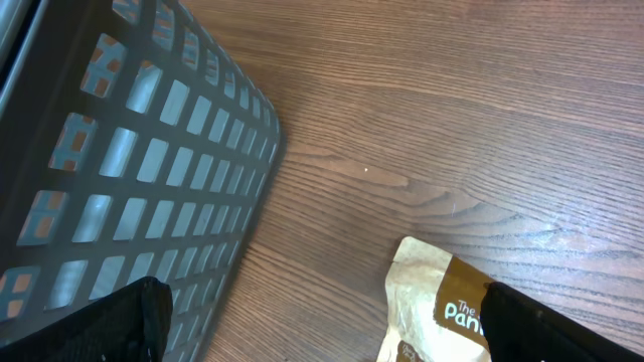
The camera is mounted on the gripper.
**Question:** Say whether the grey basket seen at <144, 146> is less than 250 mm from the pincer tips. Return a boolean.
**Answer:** True

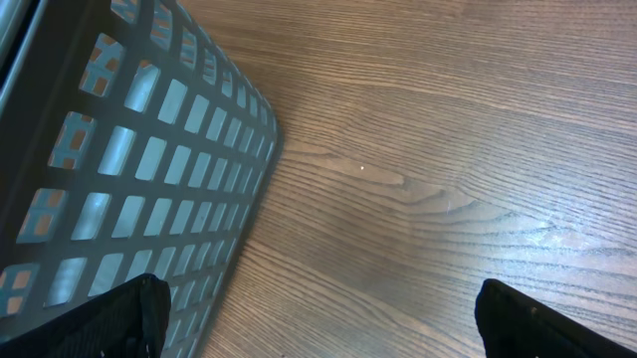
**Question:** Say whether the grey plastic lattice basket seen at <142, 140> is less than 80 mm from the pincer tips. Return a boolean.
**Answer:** False

